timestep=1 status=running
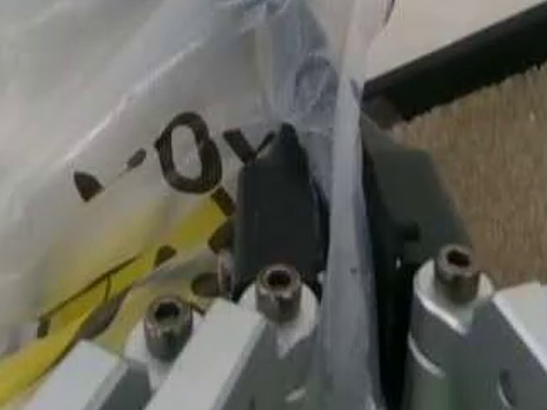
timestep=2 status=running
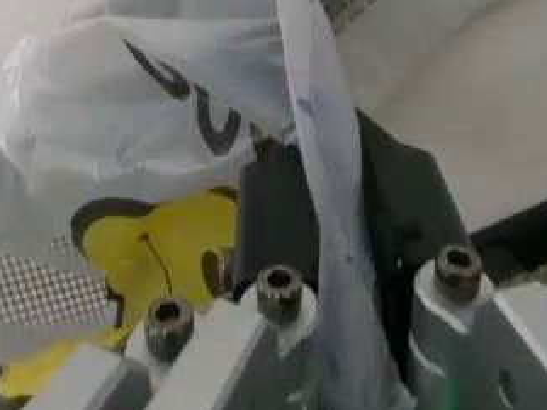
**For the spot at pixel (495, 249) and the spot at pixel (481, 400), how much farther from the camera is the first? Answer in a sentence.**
How much farther the spot at pixel (495, 249) is than the spot at pixel (481, 400) from the camera: 39 cm.

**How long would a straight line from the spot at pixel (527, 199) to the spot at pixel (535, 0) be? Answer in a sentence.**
In the real scene, the spot at pixel (527, 199) and the spot at pixel (535, 0) are separated by 14 cm, point to point.

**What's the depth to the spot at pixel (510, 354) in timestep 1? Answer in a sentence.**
The camera depth at the spot at pixel (510, 354) in timestep 1 is 8 cm.

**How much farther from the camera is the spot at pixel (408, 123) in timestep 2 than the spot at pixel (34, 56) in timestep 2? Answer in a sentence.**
The difference in camera distance, the spot at pixel (408, 123) in timestep 2 minus the spot at pixel (34, 56) in timestep 2, is 24 cm.

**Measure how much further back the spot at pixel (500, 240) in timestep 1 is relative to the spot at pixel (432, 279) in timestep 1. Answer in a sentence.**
The additional distance from the camera to the spot at pixel (500, 240) in timestep 1, beyond the spot at pixel (432, 279) in timestep 1, is 34 cm.

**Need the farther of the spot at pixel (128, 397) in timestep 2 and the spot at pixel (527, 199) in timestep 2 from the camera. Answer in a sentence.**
Given the spot at pixel (128, 397) in timestep 2 and the spot at pixel (527, 199) in timestep 2, the farther one from the lens is the spot at pixel (527, 199) in timestep 2.

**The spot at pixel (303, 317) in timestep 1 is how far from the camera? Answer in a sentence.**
The camera depth at the spot at pixel (303, 317) in timestep 1 is 9 cm.

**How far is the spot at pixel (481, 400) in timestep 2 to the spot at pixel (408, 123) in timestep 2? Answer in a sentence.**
The real-world distance between the spot at pixel (481, 400) in timestep 2 and the spot at pixel (408, 123) in timestep 2 is approximately 34 cm.

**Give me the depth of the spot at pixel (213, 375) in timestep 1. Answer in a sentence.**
The spot at pixel (213, 375) in timestep 1 appears at a camera distance of 7 cm.

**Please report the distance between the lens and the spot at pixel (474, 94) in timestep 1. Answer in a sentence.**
The camera sees the spot at pixel (474, 94) in timestep 1 at a depth of 49 cm.

